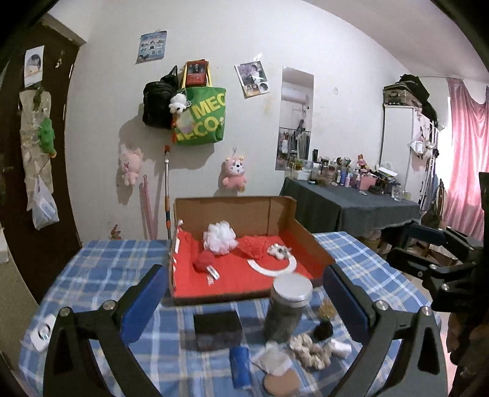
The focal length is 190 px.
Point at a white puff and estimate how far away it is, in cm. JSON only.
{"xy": [220, 237], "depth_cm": 48.1}
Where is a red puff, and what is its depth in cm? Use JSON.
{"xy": [254, 247], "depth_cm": 47.9}
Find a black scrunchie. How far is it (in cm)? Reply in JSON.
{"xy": [325, 330], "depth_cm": 25.0}
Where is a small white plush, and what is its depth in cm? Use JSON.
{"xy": [278, 251], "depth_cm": 52.3}
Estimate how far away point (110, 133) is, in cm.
100.8
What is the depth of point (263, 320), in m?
0.31
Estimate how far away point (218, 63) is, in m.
1.02
